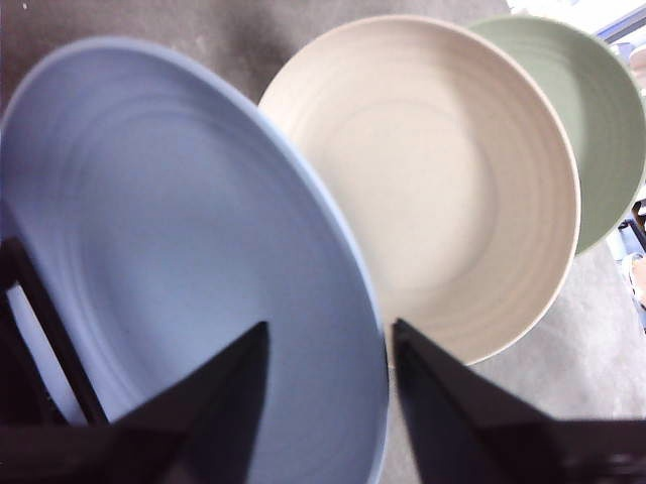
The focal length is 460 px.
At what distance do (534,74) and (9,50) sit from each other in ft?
1.099

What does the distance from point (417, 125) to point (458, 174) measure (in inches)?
1.35

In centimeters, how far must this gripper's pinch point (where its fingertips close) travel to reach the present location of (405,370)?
1.9

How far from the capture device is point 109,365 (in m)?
0.207

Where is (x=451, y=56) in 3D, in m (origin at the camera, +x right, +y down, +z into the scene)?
(0.057, -0.088, 0.218)

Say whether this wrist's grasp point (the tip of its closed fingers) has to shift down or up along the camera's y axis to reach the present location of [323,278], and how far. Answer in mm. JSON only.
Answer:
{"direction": "up", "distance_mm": 19}

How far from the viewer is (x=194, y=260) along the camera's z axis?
0.541 ft

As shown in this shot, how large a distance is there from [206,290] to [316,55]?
0.143m

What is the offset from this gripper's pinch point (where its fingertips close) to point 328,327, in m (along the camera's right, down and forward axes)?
(-0.002, -0.004, 0.014)

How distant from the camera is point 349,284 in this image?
12.9 cm

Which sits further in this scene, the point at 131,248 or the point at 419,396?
the point at 131,248

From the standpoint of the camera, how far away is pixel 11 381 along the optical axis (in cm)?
21.7

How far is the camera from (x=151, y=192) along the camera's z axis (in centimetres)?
15.7

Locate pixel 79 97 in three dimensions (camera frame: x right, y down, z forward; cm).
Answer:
(-7.7, -4.4, 14.1)

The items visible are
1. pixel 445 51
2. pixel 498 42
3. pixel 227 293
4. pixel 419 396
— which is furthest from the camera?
pixel 498 42

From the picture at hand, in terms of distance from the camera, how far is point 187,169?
0.475 feet

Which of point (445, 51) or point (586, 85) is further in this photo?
point (586, 85)

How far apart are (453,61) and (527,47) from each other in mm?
122

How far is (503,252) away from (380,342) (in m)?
0.131

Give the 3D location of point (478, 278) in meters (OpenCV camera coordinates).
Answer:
(0.077, 0.019, 0.238)

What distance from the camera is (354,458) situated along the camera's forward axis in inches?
5.29

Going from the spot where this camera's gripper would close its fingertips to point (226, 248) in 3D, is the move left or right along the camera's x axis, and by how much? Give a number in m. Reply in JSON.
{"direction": "left", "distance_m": 0.036}

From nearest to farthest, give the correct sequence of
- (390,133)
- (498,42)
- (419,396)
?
(419,396)
(390,133)
(498,42)

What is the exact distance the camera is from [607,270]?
2.251 ft

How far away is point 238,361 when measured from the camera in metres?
0.103

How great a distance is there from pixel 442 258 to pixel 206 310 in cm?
13.2

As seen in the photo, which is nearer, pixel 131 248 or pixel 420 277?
pixel 131 248
